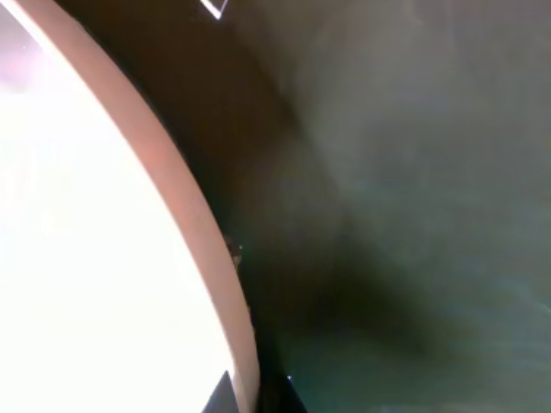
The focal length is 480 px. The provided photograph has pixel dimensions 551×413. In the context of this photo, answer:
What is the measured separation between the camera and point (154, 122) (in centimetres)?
8.5

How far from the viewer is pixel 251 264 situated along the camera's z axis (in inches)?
3.49

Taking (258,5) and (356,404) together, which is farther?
(356,404)

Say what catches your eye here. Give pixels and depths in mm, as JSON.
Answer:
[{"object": "plate", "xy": [71, 262], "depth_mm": 108}]

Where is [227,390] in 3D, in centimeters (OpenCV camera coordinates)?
(-0.8, 3.1, 7.9)

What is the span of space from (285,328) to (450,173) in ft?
0.140

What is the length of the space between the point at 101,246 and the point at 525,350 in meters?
0.083

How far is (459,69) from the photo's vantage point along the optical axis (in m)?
0.063

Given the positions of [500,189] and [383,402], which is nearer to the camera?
[500,189]

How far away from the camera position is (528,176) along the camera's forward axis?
0.065m

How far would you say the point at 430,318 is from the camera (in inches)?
3.06

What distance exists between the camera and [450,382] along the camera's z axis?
8.1cm

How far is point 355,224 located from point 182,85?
0.037 meters

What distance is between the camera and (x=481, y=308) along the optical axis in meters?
0.074

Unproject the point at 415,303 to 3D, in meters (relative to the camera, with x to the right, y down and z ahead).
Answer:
(0.023, 0.016, 0.078)

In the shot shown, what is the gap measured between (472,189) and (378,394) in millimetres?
43

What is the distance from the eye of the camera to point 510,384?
0.250ft
